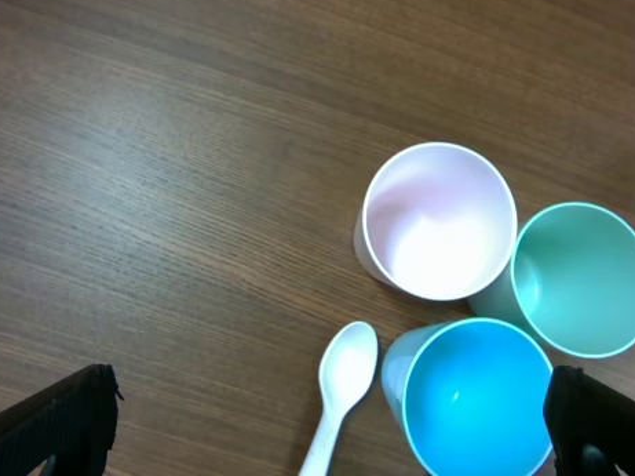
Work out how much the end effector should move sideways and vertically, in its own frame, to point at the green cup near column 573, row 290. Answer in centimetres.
Right: 14.3 centimetres, then down: 7.7 centimetres
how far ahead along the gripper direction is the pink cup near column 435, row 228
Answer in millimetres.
189 millimetres
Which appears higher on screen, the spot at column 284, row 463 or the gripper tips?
The gripper tips
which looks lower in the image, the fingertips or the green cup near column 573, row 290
The fingertips
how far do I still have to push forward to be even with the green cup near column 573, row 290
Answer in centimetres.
15.1 centimetres
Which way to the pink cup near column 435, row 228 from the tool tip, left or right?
Right
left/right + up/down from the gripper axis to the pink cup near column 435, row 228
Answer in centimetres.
Right: 6.6 centimetres, then down: 5.4 centimetres
